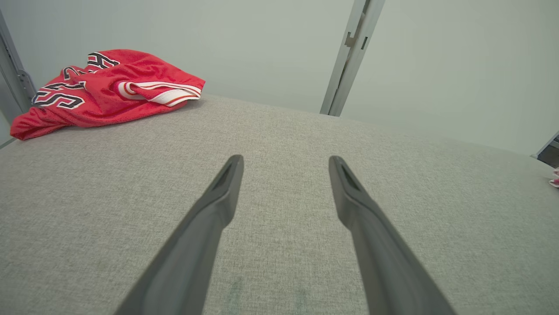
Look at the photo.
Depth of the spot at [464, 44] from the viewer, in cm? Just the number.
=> 62.2
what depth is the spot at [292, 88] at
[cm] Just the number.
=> 69.7
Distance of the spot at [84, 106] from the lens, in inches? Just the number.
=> 10.3
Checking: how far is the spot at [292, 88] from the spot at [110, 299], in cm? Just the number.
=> 65.8
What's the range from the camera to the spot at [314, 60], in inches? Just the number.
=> 25.5
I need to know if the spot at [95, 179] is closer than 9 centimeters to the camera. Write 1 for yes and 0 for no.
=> 0
